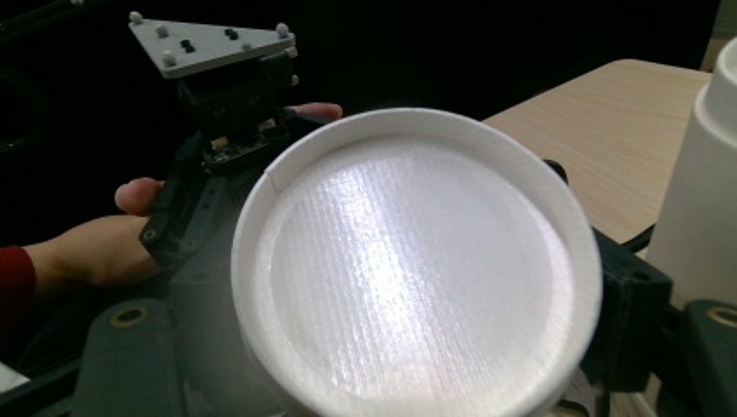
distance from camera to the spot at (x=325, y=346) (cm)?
7.2
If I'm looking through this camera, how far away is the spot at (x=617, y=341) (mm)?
72
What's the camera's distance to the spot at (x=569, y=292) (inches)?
2.9
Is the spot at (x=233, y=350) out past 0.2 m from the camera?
No
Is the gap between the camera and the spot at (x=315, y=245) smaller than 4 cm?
No
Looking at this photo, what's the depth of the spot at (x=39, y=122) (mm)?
1085
